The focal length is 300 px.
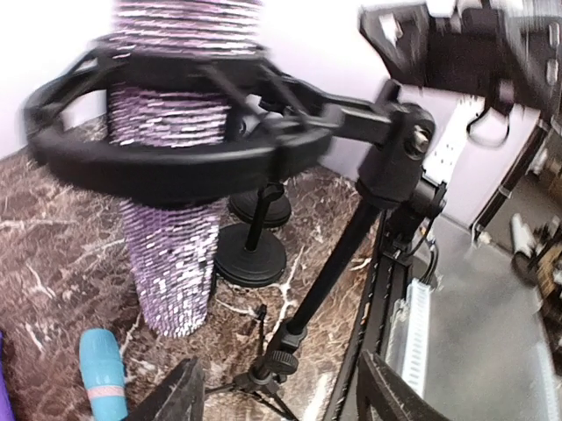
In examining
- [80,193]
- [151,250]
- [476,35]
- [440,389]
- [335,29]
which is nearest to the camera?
[151,250]

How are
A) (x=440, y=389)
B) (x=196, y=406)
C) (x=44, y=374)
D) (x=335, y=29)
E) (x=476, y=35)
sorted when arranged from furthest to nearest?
(x=335, y=29) > (x=440, y=389) > (x=44, y=374) > (x=476, y=35) > (x=196, y=406)

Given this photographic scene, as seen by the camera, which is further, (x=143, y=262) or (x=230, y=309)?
(x=230, y=309)

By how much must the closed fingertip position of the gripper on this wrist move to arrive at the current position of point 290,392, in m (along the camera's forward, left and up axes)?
(0.203, -0.016, -0.148)

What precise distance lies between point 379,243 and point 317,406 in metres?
0.348

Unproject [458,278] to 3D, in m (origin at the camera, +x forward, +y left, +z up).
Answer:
(0.539, -0.388, -0.140)

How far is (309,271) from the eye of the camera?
0.453m

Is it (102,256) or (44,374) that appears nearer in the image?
(44,374)

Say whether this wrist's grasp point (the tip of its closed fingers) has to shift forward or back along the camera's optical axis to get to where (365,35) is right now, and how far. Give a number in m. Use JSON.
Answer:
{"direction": "forward", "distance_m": 0.043}

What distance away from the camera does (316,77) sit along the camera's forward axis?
2.383 ft

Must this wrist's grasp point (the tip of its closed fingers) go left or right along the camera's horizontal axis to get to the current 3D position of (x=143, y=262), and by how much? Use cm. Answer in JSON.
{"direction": "left", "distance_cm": 5.4}

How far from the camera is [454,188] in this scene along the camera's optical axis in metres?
0.716

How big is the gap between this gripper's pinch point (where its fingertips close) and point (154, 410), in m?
0.047

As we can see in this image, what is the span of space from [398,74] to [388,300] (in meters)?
0.380

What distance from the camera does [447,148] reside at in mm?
473

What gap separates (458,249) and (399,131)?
67.6cm

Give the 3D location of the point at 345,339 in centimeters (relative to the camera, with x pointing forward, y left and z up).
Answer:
(37.0, -9.6, -17.1)

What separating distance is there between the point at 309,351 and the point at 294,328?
195 millimetres

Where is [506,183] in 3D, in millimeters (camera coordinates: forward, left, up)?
(620, -605, 73)

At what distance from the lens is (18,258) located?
0.302m

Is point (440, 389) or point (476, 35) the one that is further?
point (440, 389)

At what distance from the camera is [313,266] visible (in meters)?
0.463

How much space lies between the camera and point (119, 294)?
0.328 m

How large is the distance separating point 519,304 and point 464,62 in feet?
2.203

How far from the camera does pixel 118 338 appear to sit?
284mm

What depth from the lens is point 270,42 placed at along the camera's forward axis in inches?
28.62

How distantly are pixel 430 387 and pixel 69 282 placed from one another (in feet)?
1.637
